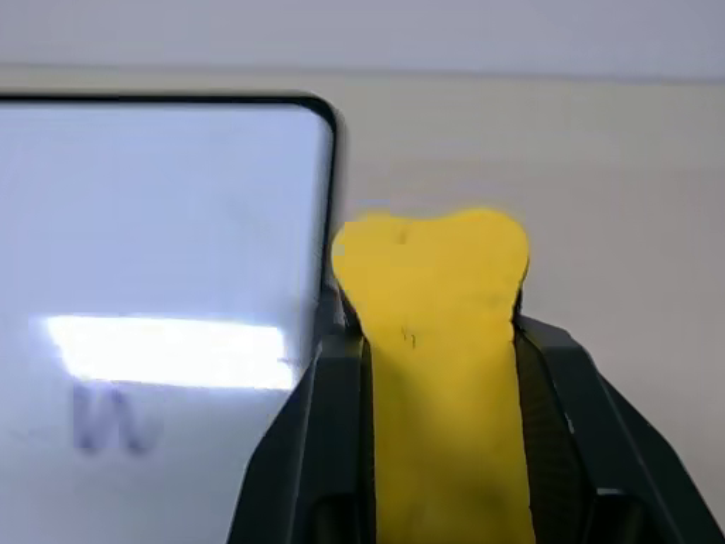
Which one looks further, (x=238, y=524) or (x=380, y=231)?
(x=380, y=231)

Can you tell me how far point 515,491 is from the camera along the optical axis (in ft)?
0.269

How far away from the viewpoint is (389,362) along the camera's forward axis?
9.2cm

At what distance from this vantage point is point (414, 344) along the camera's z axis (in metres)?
0.093

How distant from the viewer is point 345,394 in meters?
0.074

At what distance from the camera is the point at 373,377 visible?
9.1 cm

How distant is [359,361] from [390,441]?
14mm

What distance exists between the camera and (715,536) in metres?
0.058

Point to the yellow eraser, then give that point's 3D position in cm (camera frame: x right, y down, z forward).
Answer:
(431, 331), at (1.2, 1.0, 9.4)

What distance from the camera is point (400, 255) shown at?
0.104 meters

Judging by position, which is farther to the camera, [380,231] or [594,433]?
[380,231]

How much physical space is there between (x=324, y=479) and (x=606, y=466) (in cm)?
3.2

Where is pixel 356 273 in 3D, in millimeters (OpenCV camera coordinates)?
(-1, 0, 103)

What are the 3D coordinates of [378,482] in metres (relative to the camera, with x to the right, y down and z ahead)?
(0.002, 0.032, 0.084)

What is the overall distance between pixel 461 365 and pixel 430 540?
2.7 centimetres

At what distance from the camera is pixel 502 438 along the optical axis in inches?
3.37

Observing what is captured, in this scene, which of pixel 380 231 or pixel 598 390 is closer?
pixel 598 390
